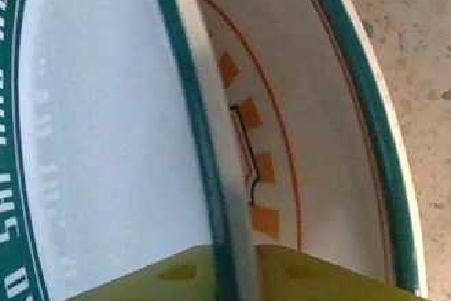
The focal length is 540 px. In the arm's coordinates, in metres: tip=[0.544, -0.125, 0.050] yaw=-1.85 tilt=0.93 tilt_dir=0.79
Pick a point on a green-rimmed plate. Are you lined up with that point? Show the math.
Green-rimmed plate: at (107, 124)
Where the gripper would land if lowered straight down: (314, 245)
Error right in the image ≈ -0.085 m
Error up in the image ≈ 0.014 m
Image right, in the arm's axes = (cos(yaw), sin(yaw)) = (cos(-1.85), sin(-1.85)) = (-0.276, -0.961)
Image up, in the arm's axes = (-sin(yaw), cos(yaw)) = (0.961, -0.276)
Move = error right × image right + error up × image up = -0.085 × (-0.276, -0.961) + 0.014 × (0.961, -0.276) = (0.037, 0.078) m
New position = tip + move = (0.544, -0.125) + (0.037, 0.078) = (0.581, -0.047) m
Distance to move = √(0.037² + 0.078²) = 0.086 m
Lined up (within 0.02 m)? 0.086 ≥ 0.02, so no
